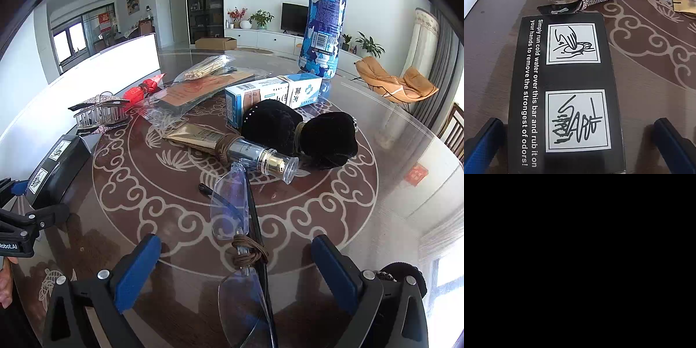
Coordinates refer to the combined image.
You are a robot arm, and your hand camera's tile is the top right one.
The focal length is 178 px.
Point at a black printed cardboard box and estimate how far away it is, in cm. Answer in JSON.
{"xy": [566, 97], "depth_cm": 9.6}
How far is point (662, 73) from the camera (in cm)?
13.3
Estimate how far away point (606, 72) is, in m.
0.103
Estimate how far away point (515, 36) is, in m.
0.154
